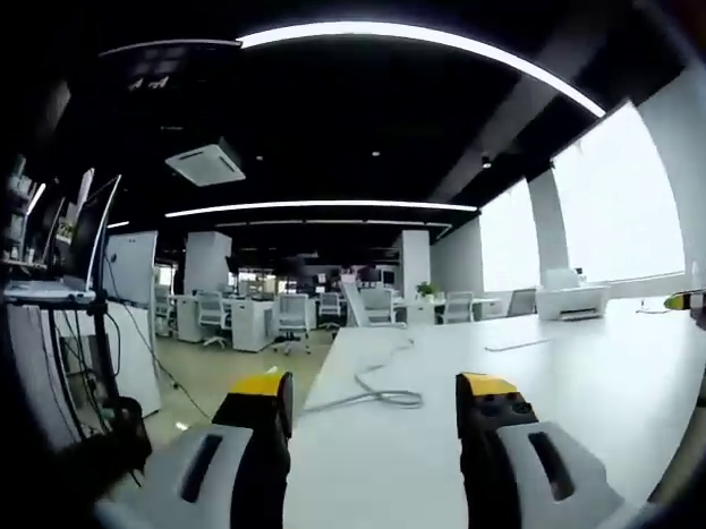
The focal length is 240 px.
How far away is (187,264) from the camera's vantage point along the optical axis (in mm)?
4644

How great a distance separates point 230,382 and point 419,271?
4.922 metres

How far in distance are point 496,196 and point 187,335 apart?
19.631 ft

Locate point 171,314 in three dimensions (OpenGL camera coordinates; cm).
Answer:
(-324.6, -87.2, -326.4)

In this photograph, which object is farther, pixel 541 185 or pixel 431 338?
pixel 541 185

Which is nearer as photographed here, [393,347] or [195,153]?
[393,347]

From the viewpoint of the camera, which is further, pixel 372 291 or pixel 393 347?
pixel 372 291

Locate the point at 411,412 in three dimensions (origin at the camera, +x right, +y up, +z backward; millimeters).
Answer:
(79, -207, -278)

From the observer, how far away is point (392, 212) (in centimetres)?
531.6

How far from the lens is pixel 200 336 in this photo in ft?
10.308

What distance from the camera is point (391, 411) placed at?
28.6 cm

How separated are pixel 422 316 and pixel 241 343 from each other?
2638mm

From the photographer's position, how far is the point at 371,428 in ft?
0.797

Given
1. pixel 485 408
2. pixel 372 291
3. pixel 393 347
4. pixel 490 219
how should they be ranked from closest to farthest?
1. pixel 485 408
2. pixel 393 347
3. pixel 372 291
4. pixel 490 219

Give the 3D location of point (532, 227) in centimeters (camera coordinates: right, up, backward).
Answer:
(275.0, 58.6, -289.1)

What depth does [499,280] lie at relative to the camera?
3.809m

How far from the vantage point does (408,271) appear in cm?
578.2

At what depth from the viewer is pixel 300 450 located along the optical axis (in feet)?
0.627

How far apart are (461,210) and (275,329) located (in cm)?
447.3

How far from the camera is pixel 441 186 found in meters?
3.870

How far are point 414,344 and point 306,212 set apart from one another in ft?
15.573

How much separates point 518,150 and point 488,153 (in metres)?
0.456

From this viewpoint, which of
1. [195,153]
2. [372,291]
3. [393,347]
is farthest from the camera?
[372,291]
